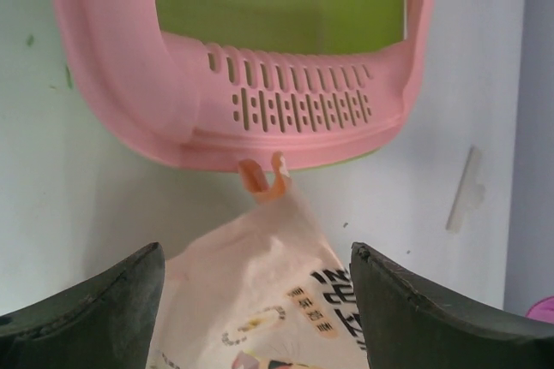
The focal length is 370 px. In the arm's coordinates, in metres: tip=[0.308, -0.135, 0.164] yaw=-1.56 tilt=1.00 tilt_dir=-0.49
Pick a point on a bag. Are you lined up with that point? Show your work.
Bag: pixel (257, 342)
Going straight down, the gripper lands at: (213, 241)
Offset right in the picture ≈ 0.044 m
Offset up in the picture ≈ -0.069 m
Picture right, in the arm's axes = (cos(yaw), sin(yaw)) = (cos(-1.56), sin(-1.56)) = (0.011, -1.000)
Picture up, in the arm's axes = (-sin(yaw), cos(yaw)) = (1.000, 0.011)
Move = offset right * picture right + offset up * picture up = 0.044 * (0.011, -1.000) + (-0.069) * (1.000, 0.011) = (-0.069, -0.045) m
New position = tip + move = (0.308, -0.135) + (-0.069, -0.045) = (0.239, -0.180) m
Length of the move = sqrt((-0.069)^2 + (-0.045)^2) = 0.082 m
Lined up (within 0.02 m)? 0.082 >= 0.02, so no
